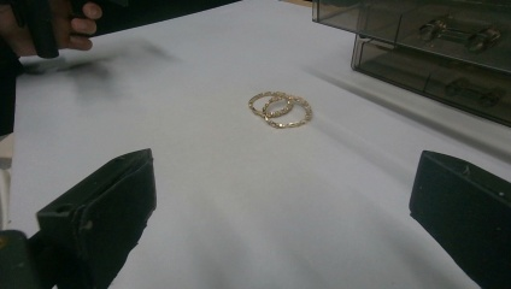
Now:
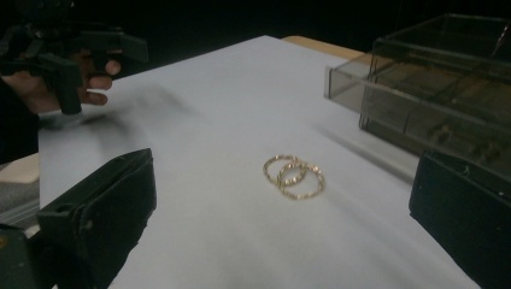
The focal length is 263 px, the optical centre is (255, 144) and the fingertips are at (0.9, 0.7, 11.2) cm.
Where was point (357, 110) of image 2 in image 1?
[351, 30]
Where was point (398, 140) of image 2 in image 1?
[392, 76]
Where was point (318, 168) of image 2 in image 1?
[305, 101]
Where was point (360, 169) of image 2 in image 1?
[351, 102]
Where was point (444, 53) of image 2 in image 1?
out of view
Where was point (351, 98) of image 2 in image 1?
[343, 20]
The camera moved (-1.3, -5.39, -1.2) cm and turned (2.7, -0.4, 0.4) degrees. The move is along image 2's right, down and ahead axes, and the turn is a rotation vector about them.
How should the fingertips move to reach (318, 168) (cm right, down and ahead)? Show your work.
Same point in image 1: (305, 101)
Lens distortion: small
Without the rotation = (305, 101) rotated by (-2.7, 0.4, -0.4) degrees = (306, 113)
Parallax in y = 113 − 168 = -55 px
Pixels from centre = 113 − 144 = -31 px
Depth = (focal length × move down − pixels from centre × move ahead) / parallax = (263 × (-5.39) − (-31) × (-1.2)) / (-55) = (-1417.57 − 37.2) / (-55) = -1454.77 / (-55) = 26.5 cm
Right of the camera = (x − centre x) × depth / focal length = (318 − 255) × 26.5 / 263 = 6.3 cm
Down from the camera = (y − centre y) × depth / focal length = (168 − 144) × 26.5 / 263 = 2.4 cm
From the fingertips = (right, down, depth) − fingertips = (6.3, 2.4, 26.5) − (0.9, 0.7, 11.2) = (5.4, 1.7, 15.3) cm
Would closing now pinch that exact spot? no
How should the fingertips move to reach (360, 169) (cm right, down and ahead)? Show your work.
Same point in image 1: (351, 102)
Lens distortion: small
Without the rotation = (351, 102) rotated by (-2.7, 0.4, -0.4) degrees = (352, 114)
Parallax in y = 114 − 169 = -55 px
Pixels from centre = 114 − 144 = -30 px
Depth = (focal length × move down − pixels from centre × move ahead) / parallax = (263 × (-5.39) − (-30) × (-1.2)) / (-55) = (-1417.57 − 36) / (-55) = -1453.57 / (-55) = 26.4 cm
Right of the camera = (x − centre x) × depth / focal length = (360 − 255) × 26.4 / 263 = 10.5 cm
Down from the camera = (y − centre y) × depth / focal length = (169 − 144) × 26.4 / 263 = 2.5 cm
From the fingertips = (right, down, depth) − fingertips = (10.5, 2.5, 26.4) − (0.9, 0.7, 11.2) = (9.6, 1.8, 15.2) cm
Would closing now pinch that exact spot? no
